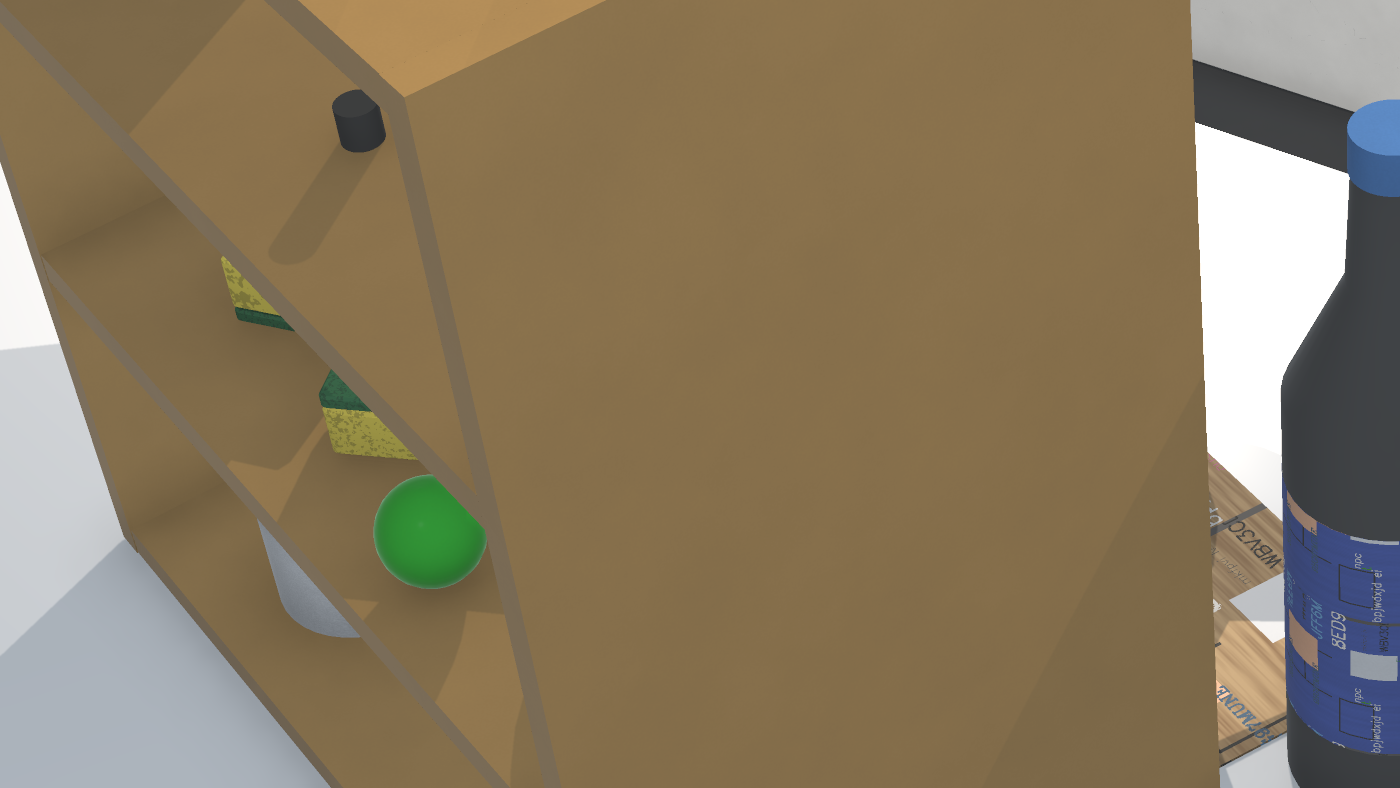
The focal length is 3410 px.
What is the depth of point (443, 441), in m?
1.02
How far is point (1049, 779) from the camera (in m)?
1.21
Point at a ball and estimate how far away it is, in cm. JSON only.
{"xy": [427, 535], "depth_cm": 117.1}
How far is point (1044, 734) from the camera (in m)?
1.20
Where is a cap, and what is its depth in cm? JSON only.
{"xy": [358, 121], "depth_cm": 112.6}
